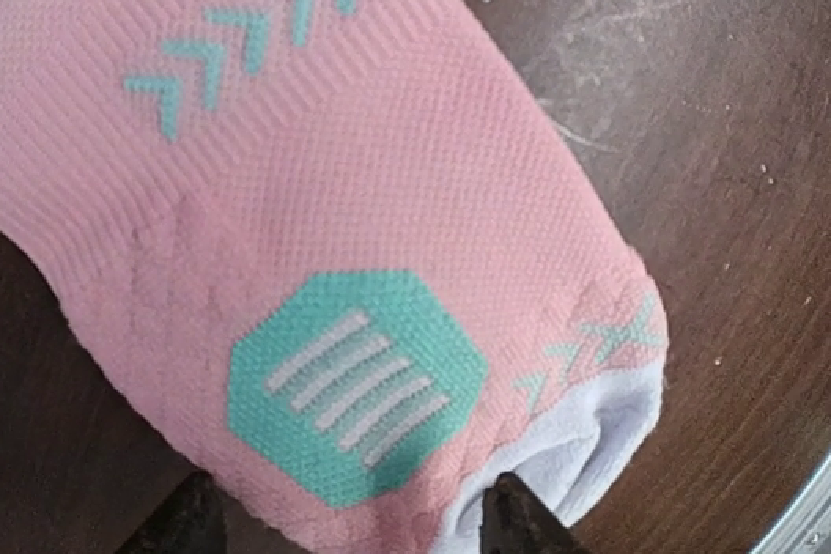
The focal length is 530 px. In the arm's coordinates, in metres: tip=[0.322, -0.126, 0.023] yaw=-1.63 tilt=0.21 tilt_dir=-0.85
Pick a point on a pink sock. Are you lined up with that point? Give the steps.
Pink sock: pixel (299, 210)
Where the gripper would land: (350, 492)
Error right in the image: about -0.007 m
Error up in the image: about 0.056 m
Image right, in the arm's axes = (cos(yaw), sin(yaw)) = (cos(-1.63), sin(-1.63)) = (-0.059, -0.998)
Image up, in the arm's axes = (-sin(yaw), cos(yaw)) = (0.998, -0.059)
Move = error right * image right + error up * image up = -0.007 * (-0.059, -0.998) + 0.056 * (0.998, -0.059) = (0.056, 0.004) m
New position = tip + move = (0.322, -0.126) + (0.056, 0.004) = (0.378, -0.122) m
Distance to move = sqrt(0.056^2 + 0.004^2) = 0.056 m
Lined up (within 0.02 m)? 0.056 >= 0.02, so no
